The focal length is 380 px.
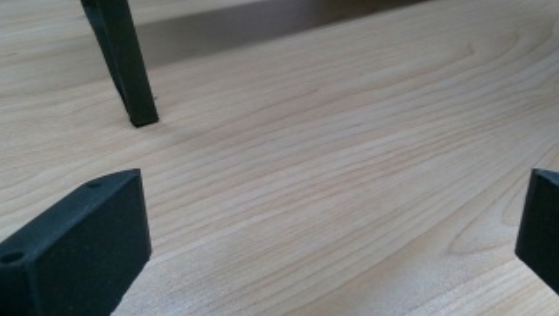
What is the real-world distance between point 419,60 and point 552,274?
0.288m

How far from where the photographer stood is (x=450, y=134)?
25.6 centimetres

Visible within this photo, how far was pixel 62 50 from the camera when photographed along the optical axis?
0.370 metres

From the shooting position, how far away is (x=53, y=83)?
322 millimetres

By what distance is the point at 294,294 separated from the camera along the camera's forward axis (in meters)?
0.171

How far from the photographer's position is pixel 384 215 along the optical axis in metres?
0.204

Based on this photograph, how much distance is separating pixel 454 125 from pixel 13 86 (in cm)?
34.7

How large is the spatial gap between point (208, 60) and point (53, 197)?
17.8cm

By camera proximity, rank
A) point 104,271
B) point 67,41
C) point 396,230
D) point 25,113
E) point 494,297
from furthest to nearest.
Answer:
point 67,41 > point 25,113 > point 396,230 > point 494,297 > point 104,271

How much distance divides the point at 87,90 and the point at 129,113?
2.63 inches

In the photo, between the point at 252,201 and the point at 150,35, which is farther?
the point at 150,35

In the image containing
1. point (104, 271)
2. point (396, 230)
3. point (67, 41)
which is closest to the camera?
point (104, 271)

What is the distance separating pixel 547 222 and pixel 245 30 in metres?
0.359

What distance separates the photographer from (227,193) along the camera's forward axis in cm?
21.9

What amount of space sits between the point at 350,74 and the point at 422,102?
6.6 cm

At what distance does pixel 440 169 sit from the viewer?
0.755 ft

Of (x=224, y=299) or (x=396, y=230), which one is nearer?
(x=224, y=299)

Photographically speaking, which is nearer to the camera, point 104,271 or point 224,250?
point 104,271

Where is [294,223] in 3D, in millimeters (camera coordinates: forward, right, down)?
(201, 8, 35)

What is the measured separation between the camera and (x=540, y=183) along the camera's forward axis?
0.083 meters

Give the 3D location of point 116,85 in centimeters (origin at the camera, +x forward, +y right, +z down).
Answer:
(30.5, -12.8, -5.7)

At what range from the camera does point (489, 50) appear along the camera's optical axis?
35.2cm

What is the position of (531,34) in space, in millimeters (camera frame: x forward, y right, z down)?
(377, 257, -126)
